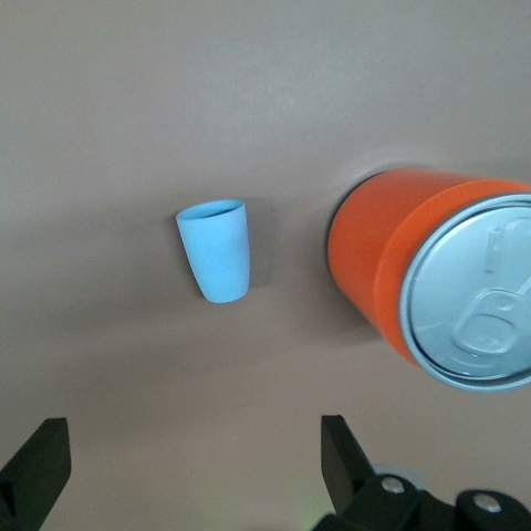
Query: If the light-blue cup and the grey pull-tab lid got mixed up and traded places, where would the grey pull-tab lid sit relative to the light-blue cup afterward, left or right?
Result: Left
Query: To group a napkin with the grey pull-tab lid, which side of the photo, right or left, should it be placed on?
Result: Right
